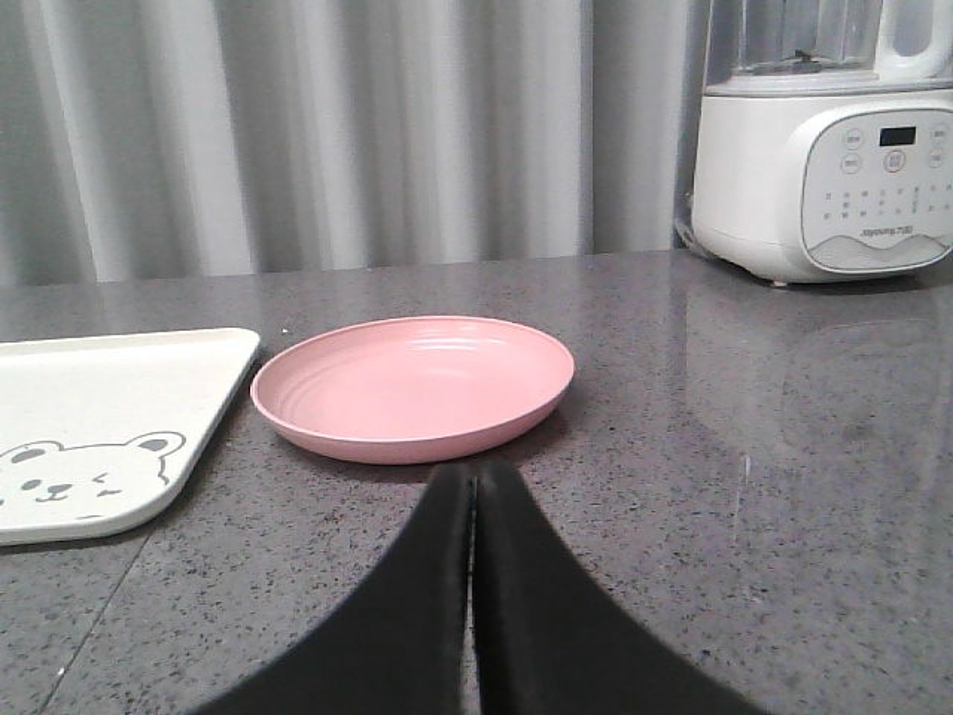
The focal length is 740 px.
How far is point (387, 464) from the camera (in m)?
0.38
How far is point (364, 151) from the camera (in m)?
0.79
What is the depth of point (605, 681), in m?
0.06
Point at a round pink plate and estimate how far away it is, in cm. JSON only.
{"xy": [402, 391], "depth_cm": 47.1}
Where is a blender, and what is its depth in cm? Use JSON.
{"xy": [825, 163], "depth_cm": 58.8}
